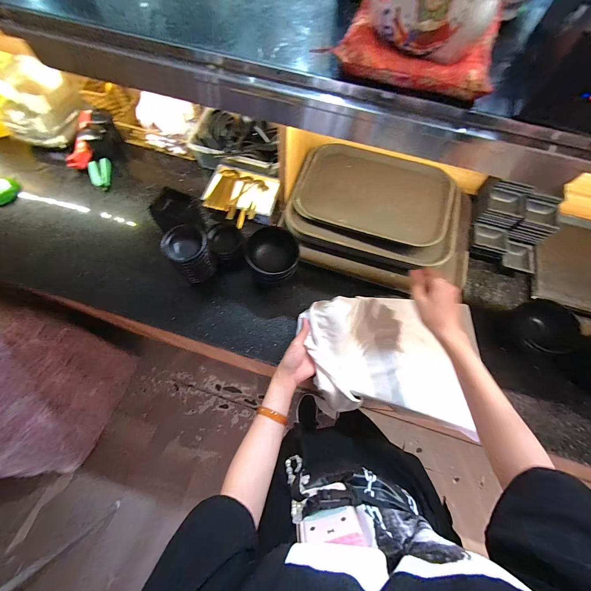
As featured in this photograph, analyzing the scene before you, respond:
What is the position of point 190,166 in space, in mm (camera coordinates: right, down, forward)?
(-291, -357, 720)

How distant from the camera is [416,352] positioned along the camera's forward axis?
0.55 m

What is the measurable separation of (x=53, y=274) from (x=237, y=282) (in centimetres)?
63.5

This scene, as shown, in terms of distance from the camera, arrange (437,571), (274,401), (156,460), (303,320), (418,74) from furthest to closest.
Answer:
(156,460), (303,320), (274,401), (418,74), (437,571)

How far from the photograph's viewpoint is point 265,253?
555 millimetres

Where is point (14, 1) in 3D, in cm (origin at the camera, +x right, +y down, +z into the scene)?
(-62.9, -65.8, 58.3)

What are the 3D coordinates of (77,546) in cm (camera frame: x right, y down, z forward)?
(-83.1, 95.7, 99.5)

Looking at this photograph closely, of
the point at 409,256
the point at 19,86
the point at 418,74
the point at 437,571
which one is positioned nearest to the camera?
the point at 437,571

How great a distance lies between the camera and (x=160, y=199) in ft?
1.79

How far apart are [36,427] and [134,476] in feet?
1.56

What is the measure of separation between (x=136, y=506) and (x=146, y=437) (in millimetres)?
267

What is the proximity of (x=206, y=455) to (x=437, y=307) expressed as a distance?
119.2 centimetres

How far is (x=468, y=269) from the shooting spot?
61.9 centimetres

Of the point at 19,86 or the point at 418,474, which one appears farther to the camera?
the point at 19,86

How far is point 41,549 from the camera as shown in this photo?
1059 mm

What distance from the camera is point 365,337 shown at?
1.830 feet

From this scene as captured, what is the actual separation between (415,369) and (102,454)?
139.2 centimetres

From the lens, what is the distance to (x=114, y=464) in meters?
1.16

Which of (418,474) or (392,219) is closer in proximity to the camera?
(418,474)

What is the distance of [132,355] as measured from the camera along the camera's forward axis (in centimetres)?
124.7

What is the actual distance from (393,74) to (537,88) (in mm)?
167

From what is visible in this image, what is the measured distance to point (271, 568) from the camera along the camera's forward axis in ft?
0.74

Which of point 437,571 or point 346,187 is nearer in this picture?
point 437,571
